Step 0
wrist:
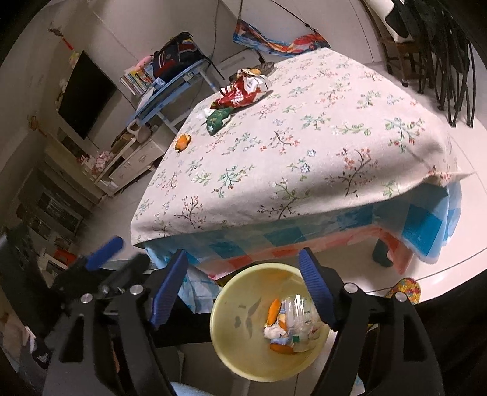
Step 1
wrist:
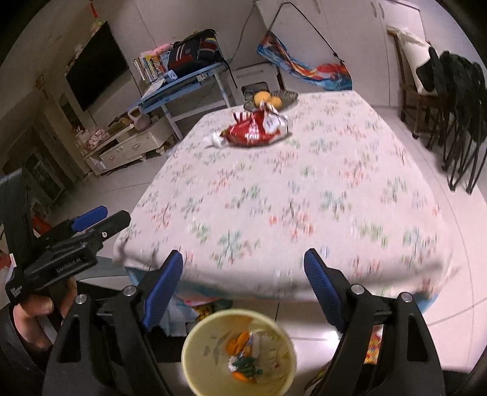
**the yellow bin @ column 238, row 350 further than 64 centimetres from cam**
no

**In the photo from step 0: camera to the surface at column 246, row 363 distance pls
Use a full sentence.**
From the lens, the surface at column 246, row 363 is about 25.5 centimetres away.

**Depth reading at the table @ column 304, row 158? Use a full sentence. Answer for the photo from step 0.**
The camera sees the table @ column 304, row 158 at a depth of 16.8 centimetres.

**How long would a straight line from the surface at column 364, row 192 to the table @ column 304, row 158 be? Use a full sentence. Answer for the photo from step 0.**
As the crow flies, the surface at column 364, row 192 to the table @ column 304, row 158 is 7.2 centimetres.

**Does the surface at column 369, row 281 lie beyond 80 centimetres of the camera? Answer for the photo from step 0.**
no

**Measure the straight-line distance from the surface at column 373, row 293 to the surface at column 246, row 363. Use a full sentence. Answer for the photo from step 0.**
The surface at column 373, row 293 and the surface at column 246, row 363 are 36.0 centimetres apart.

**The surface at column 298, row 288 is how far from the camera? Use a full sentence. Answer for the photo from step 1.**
The distance between the camera and the surface at column 298, row 288 comes out to 17.0 centimetres.

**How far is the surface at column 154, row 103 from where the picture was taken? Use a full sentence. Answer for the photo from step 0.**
From the lens, the surface at column 154, row 103 is about 113.6 centimetres away.

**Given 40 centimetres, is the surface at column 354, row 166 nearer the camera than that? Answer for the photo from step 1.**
yes

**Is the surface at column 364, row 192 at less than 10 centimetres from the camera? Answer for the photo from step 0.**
no

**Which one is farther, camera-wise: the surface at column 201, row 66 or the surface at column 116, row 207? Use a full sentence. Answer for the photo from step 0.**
Ranking the surface at column 201, row 66 and the surface at column 116, row 207 by depth, the farther comes out as the surface at column 116, row 207.

